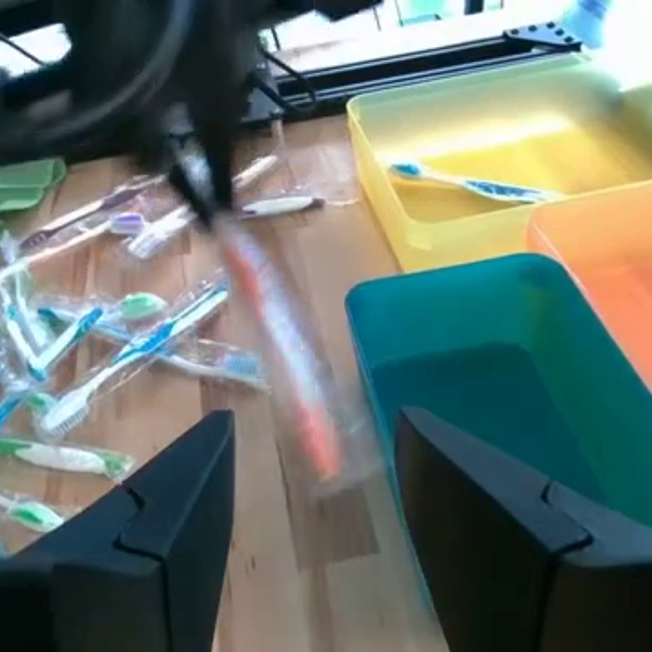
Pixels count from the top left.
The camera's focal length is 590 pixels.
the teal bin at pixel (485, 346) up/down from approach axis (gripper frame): 90mm down
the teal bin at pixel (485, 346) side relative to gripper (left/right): right
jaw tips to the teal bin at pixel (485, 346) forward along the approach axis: 256mm
